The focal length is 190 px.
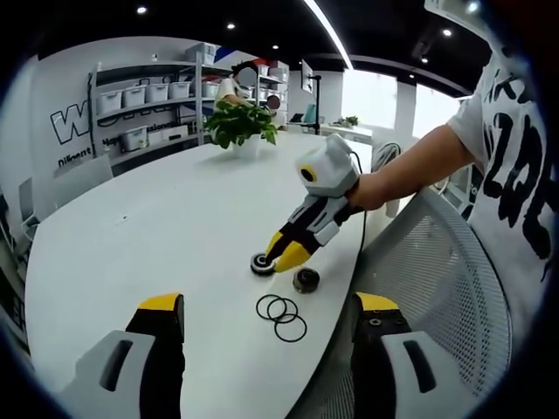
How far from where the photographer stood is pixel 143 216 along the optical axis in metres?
0.437

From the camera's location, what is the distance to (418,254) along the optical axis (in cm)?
20.4

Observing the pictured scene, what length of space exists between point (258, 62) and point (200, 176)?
4.455m

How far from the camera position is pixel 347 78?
406.0 centimetres

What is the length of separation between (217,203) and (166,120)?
277.6 cm

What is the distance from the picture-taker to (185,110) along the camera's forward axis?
7.902 ft

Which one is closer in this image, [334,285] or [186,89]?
[334,285]

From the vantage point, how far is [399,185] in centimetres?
25.1

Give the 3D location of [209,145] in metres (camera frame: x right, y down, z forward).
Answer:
(-0.499, -0.499, 1.252)

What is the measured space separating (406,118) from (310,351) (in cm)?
585.3

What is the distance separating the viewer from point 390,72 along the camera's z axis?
332.3 cm

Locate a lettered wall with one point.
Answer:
(53, 95)

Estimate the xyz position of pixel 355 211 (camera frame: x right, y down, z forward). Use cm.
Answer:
(12.1, -0.1, 26.7)

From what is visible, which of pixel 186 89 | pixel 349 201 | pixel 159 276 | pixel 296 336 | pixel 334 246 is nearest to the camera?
pixel 296 336

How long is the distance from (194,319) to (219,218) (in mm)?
264

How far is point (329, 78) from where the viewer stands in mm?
4310

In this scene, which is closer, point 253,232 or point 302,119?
point 253,232

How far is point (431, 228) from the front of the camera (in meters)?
0.199

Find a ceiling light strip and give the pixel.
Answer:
(330, 30)
